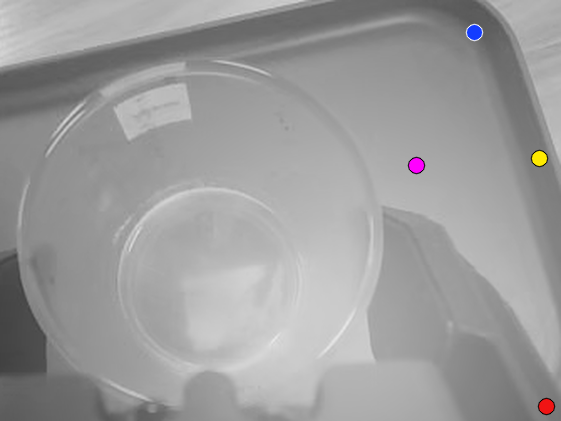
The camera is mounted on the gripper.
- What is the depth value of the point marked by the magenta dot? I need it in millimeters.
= 199
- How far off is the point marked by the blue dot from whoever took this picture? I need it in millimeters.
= 212
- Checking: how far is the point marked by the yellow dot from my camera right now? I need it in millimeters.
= 196
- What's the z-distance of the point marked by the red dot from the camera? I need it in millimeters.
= 72
